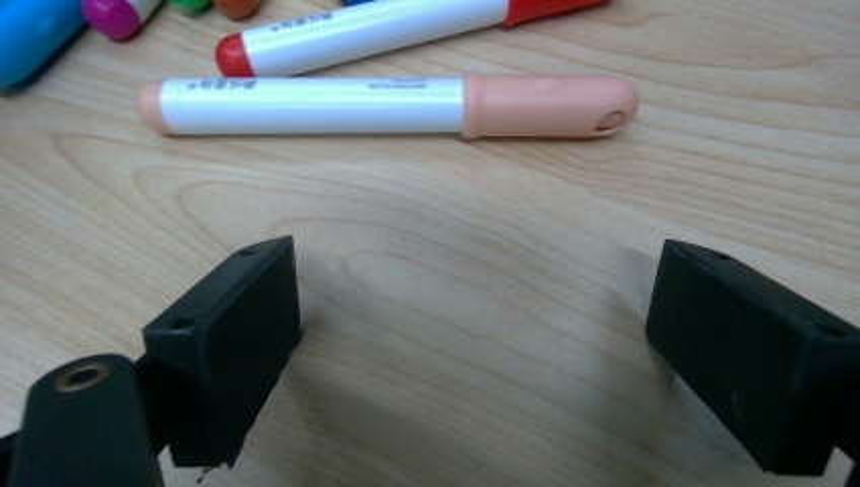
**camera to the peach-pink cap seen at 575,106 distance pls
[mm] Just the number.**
115

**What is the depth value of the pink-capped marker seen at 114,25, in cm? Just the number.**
14.1

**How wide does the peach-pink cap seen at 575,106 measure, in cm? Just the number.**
1.6

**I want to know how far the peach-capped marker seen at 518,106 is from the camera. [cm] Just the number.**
11.5

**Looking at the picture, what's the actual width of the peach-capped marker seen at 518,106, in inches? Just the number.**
0.5

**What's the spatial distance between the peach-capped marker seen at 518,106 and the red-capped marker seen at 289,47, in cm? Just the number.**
6.9

